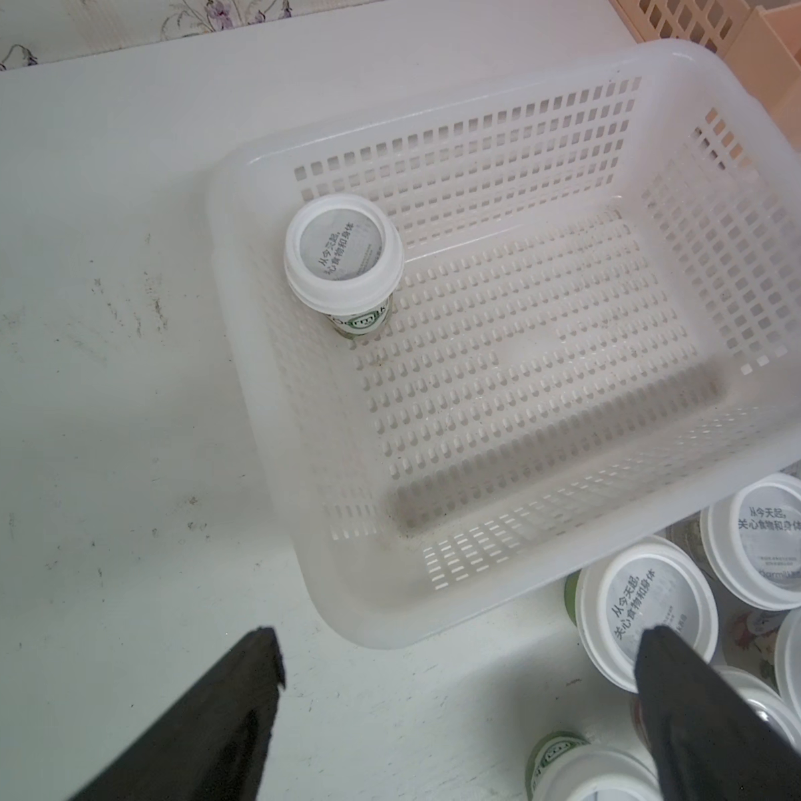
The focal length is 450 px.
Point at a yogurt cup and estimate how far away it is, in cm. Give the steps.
Pixel: (344, 248)
Opposite edges: (294, 216), (390, 295)
Size in the image = √((390 − 294)² + (295 − 216)²) = 124 px
True size ≈ 7.1 cm
Distance = focal length × true size ÷ size in the image = 450 × 7.1 ÷ 124 = 25.8 cm
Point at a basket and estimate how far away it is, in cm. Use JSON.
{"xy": [633, 338], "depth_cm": 35.3}
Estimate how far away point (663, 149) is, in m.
0.34
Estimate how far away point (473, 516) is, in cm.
30.2
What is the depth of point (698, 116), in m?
0.32
